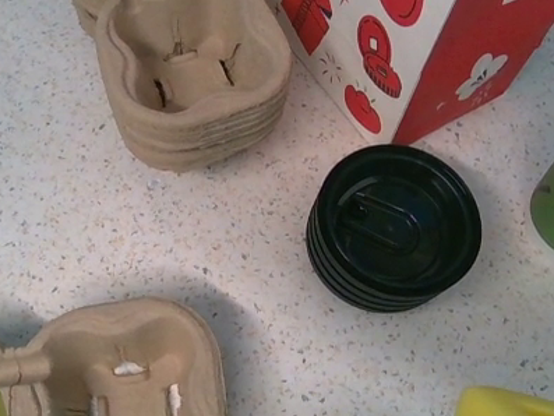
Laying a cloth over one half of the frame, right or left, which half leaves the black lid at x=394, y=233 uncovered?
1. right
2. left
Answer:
2
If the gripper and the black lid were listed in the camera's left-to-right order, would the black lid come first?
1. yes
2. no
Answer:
2
